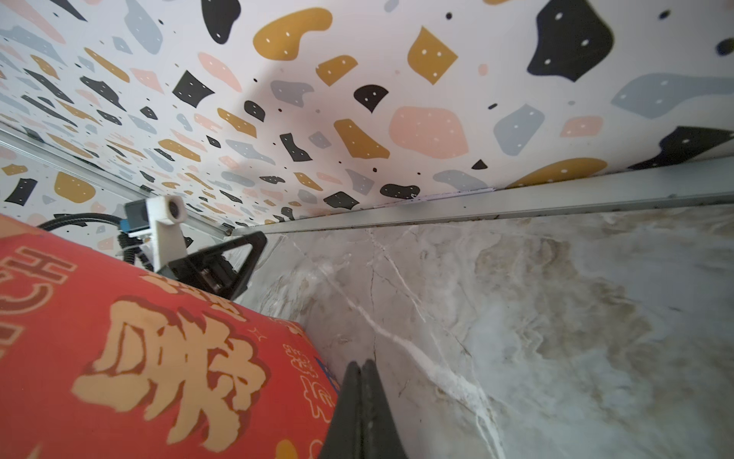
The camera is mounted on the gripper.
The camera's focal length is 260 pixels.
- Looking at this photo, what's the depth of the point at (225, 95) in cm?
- Roughly 23.5 centimetres from the viewpoint.
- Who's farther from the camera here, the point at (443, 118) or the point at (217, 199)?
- The point at (217, 199) lies farther out.
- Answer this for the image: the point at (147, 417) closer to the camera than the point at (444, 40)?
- yep
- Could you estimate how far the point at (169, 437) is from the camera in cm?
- It's roughly 10.4 centimetres from the lens.
